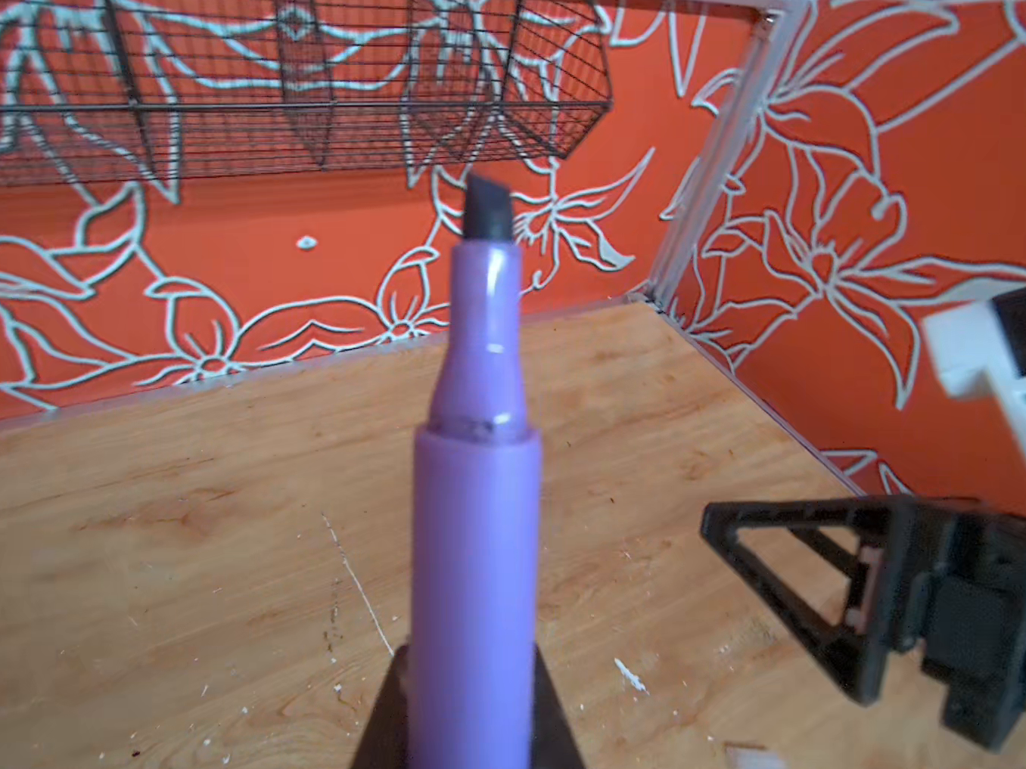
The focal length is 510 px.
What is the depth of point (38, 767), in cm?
32.5
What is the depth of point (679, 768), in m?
0.371
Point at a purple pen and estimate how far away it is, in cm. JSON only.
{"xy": [450, 584], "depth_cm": 5.0}
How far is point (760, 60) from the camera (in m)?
0.648
